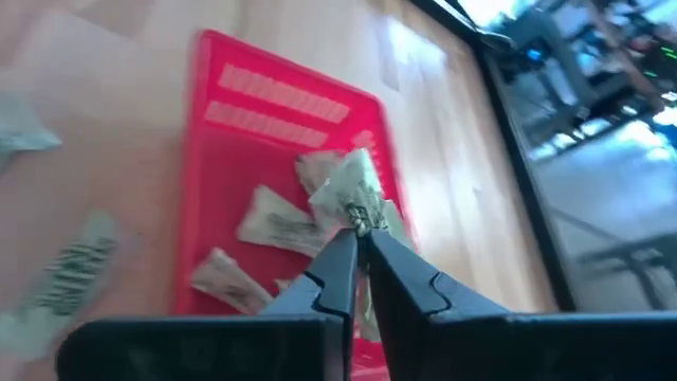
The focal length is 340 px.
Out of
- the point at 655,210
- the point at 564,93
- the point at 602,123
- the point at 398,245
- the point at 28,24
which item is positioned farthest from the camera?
the point at 564,93

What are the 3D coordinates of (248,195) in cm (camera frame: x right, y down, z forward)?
(-4.9, 0.3, 19.2)

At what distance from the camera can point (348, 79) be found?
30.3 centimetres

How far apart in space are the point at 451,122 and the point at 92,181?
338 millimetres

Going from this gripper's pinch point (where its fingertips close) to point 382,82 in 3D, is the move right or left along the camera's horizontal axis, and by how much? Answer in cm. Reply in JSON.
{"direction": "right", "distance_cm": 3.4}

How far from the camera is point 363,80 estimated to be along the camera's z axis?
0.32 metres

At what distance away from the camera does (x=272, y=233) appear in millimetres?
180

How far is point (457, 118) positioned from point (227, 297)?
1.103 ft

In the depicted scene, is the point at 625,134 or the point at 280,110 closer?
the point at 280,110

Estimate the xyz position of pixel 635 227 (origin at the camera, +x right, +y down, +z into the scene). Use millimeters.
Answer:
(1952, 244, 2231)

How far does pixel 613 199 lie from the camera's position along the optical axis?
235.9 centimetres

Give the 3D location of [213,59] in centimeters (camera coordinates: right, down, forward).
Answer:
(-5.9, -6.2, 16.4)

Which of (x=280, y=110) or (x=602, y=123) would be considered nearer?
(x=280, y=110)

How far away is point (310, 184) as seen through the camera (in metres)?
0.21

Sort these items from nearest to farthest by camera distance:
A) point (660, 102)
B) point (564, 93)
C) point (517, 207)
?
point (517, 207)
point (660, 102)
point (564, 93)

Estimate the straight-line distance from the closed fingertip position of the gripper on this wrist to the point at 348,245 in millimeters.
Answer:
18

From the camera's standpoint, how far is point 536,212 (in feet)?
1.26

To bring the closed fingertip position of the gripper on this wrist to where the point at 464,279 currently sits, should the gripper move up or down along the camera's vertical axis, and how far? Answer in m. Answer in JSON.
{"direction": "down", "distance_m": 0.054}

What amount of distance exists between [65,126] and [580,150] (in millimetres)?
3156

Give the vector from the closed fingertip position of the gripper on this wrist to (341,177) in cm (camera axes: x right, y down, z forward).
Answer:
(-0.9, -2.3, 0.5)

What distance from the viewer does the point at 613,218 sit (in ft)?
7.58

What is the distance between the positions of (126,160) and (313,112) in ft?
0.33

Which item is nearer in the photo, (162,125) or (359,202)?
(359,202)

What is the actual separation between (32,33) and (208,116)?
88mm

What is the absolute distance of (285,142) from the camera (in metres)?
0.22

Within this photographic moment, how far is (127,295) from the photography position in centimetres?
14.2

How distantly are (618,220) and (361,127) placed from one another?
9.237 ft
